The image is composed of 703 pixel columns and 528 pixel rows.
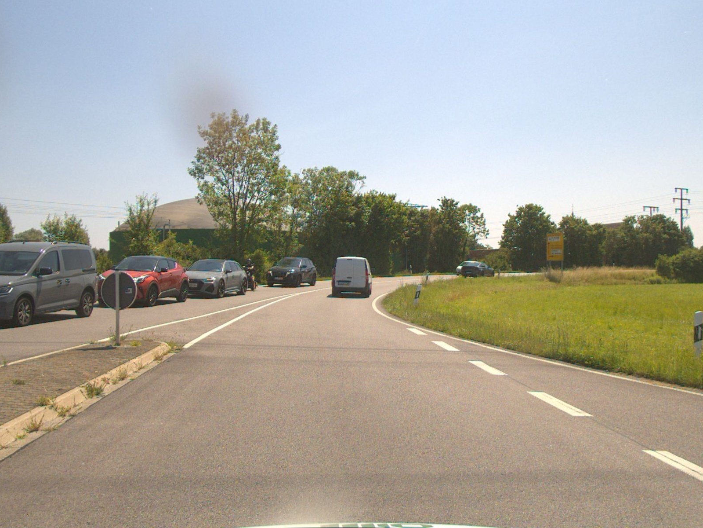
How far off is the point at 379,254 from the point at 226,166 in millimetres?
27055

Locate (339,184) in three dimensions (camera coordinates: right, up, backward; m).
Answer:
(-0.97, 6.10, -57.36)

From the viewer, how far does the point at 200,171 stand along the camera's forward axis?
43.7 m

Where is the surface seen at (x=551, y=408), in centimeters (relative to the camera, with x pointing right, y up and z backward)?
(224, -154, -801)

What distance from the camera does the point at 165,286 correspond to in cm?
2332

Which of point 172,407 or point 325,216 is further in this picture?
point 325,216

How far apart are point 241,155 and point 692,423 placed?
39.1 m

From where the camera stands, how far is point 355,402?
316 inches

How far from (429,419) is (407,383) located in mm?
2452

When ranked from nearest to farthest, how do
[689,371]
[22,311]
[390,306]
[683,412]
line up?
[683,412] < [689,371] < [22,311] < [390,306]

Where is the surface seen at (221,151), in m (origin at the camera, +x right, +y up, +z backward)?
(-7.86, 6.49, -42.69)

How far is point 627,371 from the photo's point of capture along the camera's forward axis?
11274 mm

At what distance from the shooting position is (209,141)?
45.6 metres

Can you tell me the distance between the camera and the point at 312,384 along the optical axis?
920 cm

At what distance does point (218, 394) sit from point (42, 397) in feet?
6.25

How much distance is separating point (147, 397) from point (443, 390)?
363 centimetres

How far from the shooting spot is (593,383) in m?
10.0

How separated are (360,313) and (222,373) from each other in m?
13.1

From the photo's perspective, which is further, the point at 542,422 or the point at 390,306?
the point at 390,306

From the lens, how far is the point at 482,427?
6966mm

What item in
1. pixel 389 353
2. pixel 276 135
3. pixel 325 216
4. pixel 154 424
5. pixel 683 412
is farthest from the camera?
pixel 325 216

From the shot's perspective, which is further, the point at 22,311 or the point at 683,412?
the point at 22,311

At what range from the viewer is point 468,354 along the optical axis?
1297cm
